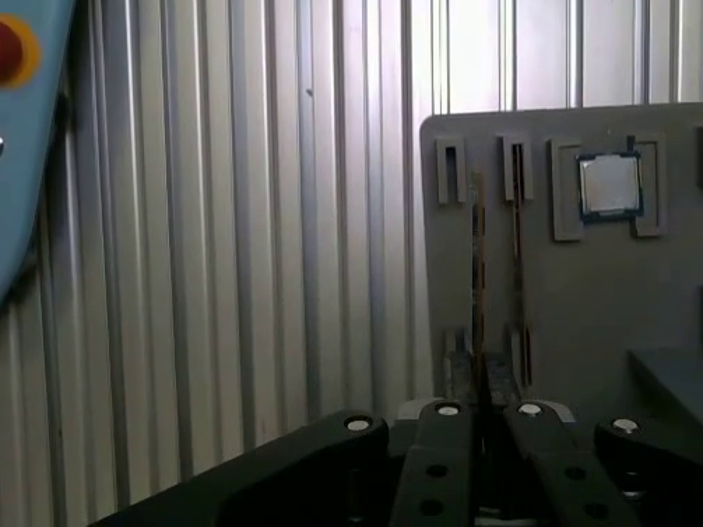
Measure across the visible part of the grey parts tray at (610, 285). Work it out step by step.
Actual span ≈ 17.6 cm
Edge pixels: (596, 108), (611, 408)
Apparent span = √((611 - 596)² + (408 - 108)²) = 300 px
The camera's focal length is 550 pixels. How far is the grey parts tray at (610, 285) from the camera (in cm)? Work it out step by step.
Distance = focal length × actual span / apparent span = 550 × 17.6 / 300 = 32.3 cm
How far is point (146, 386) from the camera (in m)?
0.330
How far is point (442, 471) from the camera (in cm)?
8.9
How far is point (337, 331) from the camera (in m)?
0.328
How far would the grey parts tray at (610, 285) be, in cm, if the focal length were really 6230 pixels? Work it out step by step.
Distance = focal length × actual span / apparent span = 6230 × 17.6 / 300 = 365.5 cm
